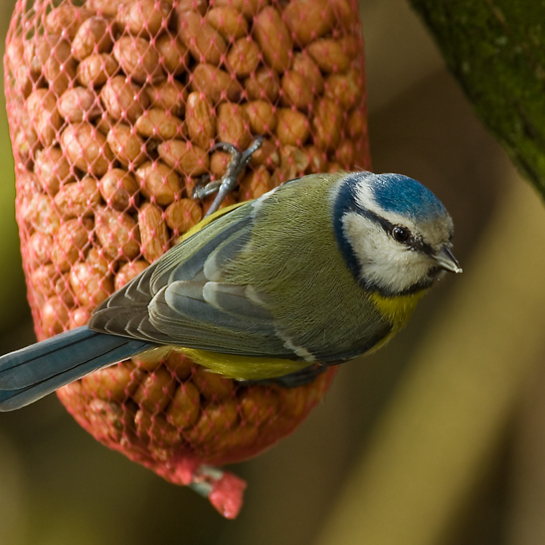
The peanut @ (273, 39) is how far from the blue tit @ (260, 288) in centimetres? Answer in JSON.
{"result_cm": 6}
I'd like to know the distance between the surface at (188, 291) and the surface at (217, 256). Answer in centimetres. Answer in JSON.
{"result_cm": 1}
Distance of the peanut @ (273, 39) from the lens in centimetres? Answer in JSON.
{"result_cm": 28}
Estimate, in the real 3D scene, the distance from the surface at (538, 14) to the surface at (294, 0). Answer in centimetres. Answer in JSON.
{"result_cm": 6}
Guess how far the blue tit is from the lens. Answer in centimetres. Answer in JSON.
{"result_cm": 27}
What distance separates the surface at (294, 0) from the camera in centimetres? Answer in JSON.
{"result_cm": 28}
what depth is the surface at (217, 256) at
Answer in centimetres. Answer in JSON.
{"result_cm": 27}
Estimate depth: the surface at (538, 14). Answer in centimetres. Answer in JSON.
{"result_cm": 25}
